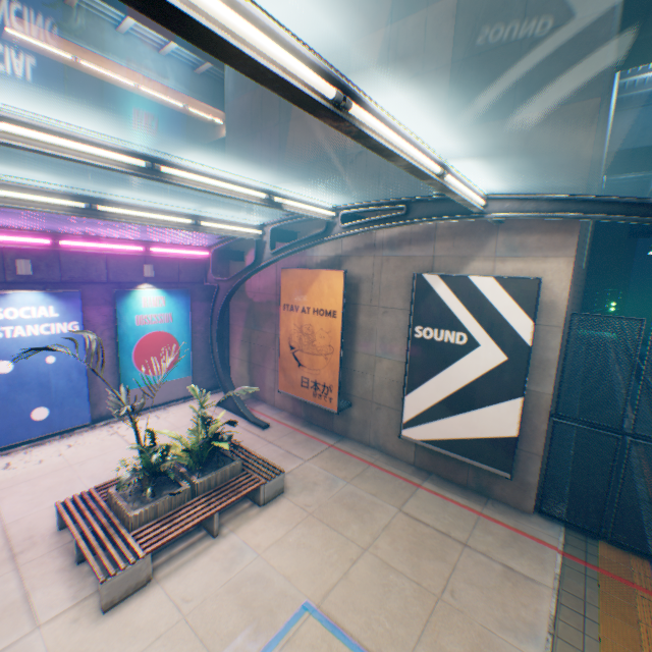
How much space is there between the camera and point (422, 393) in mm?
8266

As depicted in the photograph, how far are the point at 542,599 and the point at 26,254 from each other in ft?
46.7

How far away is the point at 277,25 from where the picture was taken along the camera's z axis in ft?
36.6

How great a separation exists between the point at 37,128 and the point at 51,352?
804 centimetres

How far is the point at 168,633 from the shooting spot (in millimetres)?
4926

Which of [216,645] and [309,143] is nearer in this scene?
[216,645]

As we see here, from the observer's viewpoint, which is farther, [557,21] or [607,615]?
[557,21]

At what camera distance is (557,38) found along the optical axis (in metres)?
6.58

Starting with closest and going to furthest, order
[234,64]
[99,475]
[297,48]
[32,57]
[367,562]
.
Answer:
[234,64], [297,48], [367,562], [99,475], [32,57]

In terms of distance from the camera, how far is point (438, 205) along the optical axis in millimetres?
6902

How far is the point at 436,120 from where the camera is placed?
820 centimetres

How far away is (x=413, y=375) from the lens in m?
8.37

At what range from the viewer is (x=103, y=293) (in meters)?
10.6

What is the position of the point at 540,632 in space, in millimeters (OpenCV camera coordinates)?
(3397, 4849, 5164)

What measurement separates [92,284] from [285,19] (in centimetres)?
1082

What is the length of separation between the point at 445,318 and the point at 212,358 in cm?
1019

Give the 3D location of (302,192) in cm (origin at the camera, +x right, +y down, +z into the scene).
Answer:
(-82, -461, 1121)

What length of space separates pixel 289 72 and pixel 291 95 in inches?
5.1

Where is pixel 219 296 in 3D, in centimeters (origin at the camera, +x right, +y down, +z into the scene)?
(-401, -109, 1229)

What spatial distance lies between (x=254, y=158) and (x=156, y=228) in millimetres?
4530

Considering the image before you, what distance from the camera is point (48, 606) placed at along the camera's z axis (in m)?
5.23

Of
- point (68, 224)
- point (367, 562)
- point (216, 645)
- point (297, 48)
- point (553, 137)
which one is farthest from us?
point (68, 224)

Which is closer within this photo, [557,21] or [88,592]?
[88,592]
